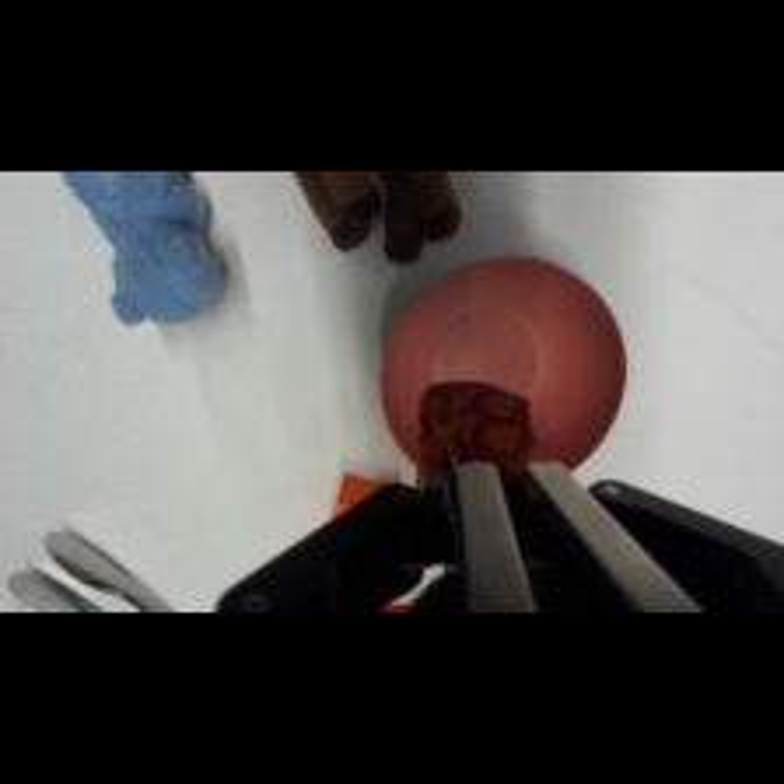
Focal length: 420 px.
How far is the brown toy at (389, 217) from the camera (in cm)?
30.0
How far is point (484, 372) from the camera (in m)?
0.358
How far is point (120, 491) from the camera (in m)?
0.389
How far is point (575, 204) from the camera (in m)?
0.327
